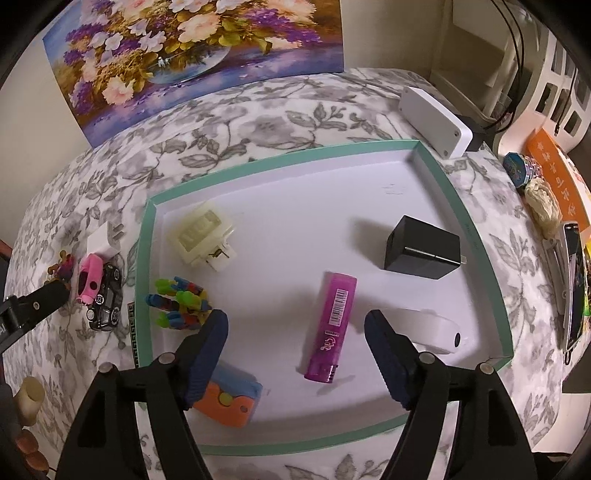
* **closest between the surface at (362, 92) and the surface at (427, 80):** The surface at (362, 92).
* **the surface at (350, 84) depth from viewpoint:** 0.295 metres.
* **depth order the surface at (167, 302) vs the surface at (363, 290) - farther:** The surface at (363, 290).
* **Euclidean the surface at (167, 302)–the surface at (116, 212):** 0.197 metres.
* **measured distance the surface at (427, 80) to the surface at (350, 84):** 0.287 metres.
